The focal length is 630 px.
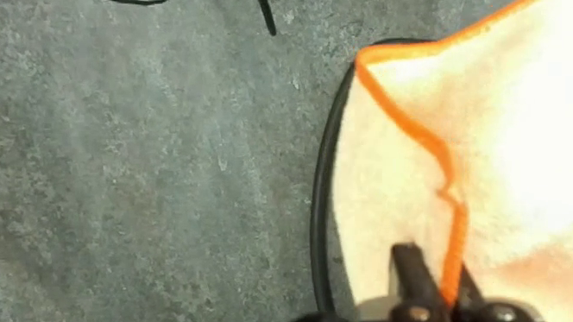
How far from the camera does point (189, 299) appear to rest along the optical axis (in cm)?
124.9

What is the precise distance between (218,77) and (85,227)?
15.69 inches

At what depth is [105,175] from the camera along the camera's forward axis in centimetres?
123.4

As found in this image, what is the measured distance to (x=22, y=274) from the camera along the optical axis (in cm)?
127.3

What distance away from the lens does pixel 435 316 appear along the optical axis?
12.3 cm

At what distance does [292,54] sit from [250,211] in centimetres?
30.5

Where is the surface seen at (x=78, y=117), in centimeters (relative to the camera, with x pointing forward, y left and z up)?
(122.5, 39.4, 8.1)

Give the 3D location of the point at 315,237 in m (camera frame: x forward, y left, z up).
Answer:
(1.194, -0.055, -0.146)

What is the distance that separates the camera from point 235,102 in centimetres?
119.4

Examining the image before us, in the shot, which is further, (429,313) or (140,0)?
(140,0)

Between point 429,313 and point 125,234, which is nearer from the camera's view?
point 429,313

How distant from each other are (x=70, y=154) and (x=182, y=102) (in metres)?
0.244

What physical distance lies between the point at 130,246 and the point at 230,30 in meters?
0.460

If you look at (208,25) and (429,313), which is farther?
(208,25)

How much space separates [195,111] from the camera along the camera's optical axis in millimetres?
1203

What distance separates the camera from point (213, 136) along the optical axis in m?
1.205

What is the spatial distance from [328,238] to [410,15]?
1.443ft

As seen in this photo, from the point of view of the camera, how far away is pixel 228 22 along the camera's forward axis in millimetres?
1178

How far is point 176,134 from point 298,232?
0.298 m

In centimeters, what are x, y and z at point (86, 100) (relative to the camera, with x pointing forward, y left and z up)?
(121.9, 37.7, 11.3)

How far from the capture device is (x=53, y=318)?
1.279m
